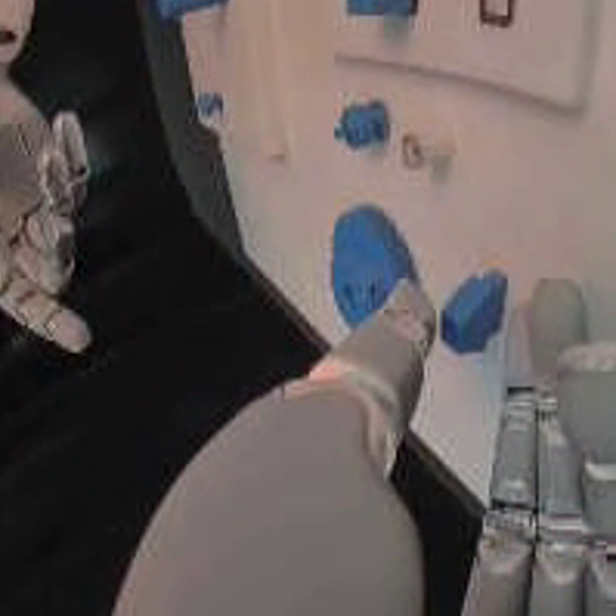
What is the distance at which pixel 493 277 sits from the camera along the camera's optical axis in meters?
0.134

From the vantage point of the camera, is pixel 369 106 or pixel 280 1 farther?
pixel 280 1

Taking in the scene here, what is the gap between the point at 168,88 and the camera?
469mm

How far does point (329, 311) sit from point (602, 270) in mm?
199

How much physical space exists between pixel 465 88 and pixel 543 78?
0.030 metres

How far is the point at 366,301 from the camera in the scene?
7.55 inches

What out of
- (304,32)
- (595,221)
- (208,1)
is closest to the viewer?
(595,221)

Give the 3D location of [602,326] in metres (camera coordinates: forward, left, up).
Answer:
(0.105, -0.086, -0.001)

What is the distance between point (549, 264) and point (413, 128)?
65 millimetres

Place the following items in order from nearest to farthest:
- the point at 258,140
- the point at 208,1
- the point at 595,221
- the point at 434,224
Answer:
the point at 595,221 → the point at 434,224 → the point at 208,1 → the point at 258,140

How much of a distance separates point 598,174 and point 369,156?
0.102 metres

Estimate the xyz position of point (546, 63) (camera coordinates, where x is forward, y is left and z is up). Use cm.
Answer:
(9.2, -5.5, 5.4)

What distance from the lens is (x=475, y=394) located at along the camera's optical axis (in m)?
0.174

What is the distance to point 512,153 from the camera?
115 millimetres

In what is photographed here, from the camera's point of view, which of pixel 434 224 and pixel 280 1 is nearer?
pixel 434 224

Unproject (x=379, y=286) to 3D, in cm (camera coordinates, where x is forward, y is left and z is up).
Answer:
(18.3, -3.0, 0.8)

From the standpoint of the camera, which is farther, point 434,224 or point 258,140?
point 258,140

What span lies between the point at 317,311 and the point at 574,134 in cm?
22.3

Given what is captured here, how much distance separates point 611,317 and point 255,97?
21.6 cm

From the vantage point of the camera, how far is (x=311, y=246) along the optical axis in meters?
0.270

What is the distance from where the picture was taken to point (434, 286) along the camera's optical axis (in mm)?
172

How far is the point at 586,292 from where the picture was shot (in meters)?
0.106

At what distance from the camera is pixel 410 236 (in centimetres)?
17.4
